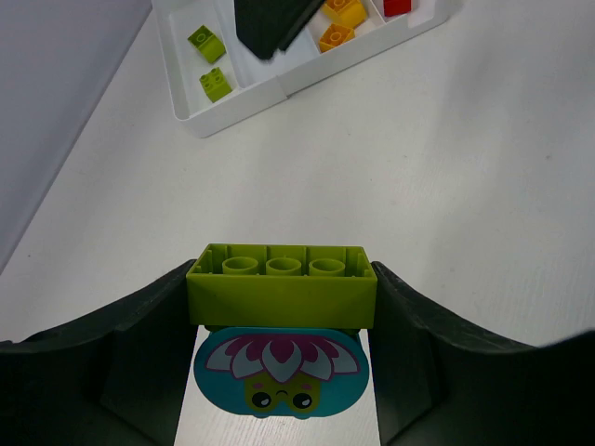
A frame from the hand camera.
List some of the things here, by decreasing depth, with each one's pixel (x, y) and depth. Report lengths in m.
- orange toy brick: [336, 34], 0.428 m
- white plastic tray: [257, 85], 0.417 m

